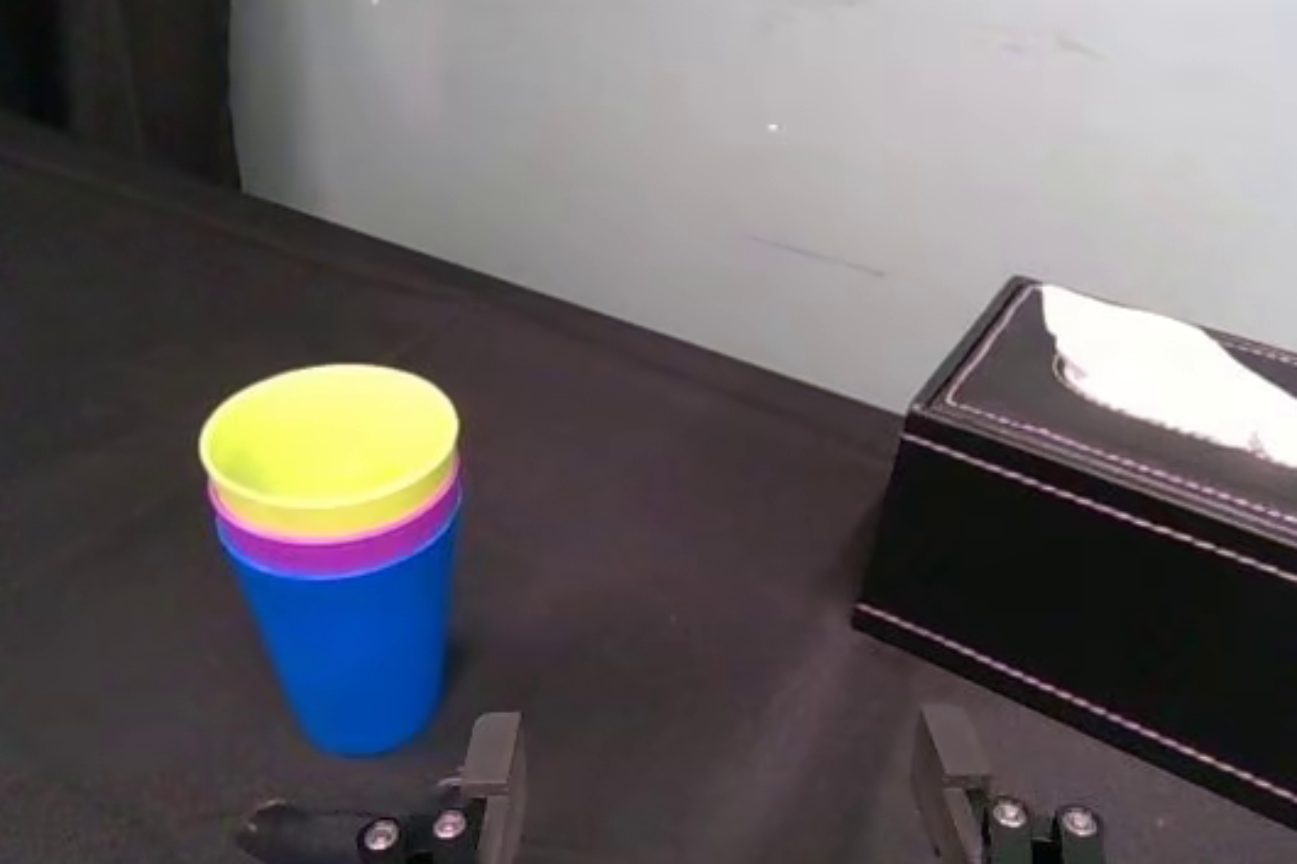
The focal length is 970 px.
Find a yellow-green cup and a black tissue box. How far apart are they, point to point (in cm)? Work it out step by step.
Yellow-green cup: at (319, 449), depth: about 27.6 cm
Black tissue box: at (1195, 600), depth: about 27.3 cm
Offset in the image plane: about 25.4 cm
Depth offset = 27.6 - 27.3 = 0.3 cm
Total distance = sqrt(offset in the image plane^2 + depth offset^2) = sqrt(25.4^2 + 0.3^2) = 25.4 cm
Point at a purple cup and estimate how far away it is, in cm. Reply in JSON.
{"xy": [368, 551], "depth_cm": 23.6}
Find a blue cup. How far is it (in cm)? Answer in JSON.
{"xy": [358, 640], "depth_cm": 25.2}
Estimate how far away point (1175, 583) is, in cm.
27.4
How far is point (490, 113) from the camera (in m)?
0.843
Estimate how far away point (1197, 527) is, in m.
0.263
